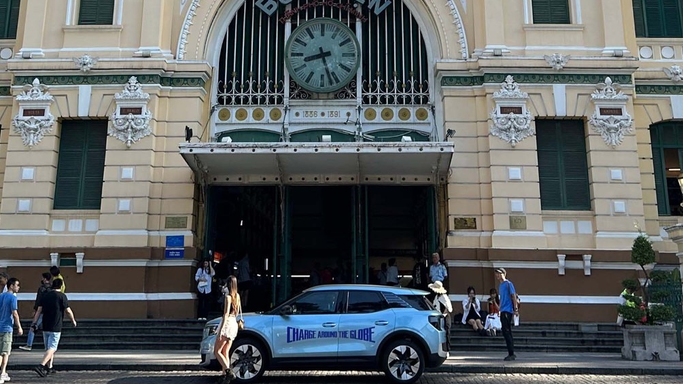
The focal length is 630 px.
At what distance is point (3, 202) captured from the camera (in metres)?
20.2

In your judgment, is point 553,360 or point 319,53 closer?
point 553,360

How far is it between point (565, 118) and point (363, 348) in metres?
12.8

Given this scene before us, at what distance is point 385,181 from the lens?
21087 mm

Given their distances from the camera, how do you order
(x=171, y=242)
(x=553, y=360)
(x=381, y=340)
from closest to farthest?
(x=381, y=340), (x=553, y=360), (x=171, y=242)

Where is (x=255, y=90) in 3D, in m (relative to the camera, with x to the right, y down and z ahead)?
(-3.03, -3.57, 22.37)

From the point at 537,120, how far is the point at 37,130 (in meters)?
16.5

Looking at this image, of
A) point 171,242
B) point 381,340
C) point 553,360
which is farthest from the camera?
point 171,242

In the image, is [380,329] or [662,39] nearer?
[380,329]

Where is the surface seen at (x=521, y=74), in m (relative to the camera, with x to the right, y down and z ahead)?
(5.93, -3.87, 21.13)

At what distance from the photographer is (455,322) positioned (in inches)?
759

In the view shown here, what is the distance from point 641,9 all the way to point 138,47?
17549 mm

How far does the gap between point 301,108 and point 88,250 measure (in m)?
8.43

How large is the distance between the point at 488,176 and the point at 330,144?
5.45m

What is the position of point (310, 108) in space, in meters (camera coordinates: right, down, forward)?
(-1.09, -2.88, 21.91)

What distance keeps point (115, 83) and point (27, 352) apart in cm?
916

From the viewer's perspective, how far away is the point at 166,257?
1994 centimetres

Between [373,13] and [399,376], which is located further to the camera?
[373,13]

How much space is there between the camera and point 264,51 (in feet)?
73.9

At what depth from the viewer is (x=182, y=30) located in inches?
860

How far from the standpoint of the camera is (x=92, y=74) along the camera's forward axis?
2111cm

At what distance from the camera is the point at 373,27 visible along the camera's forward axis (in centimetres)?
2279

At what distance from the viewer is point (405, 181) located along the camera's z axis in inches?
826
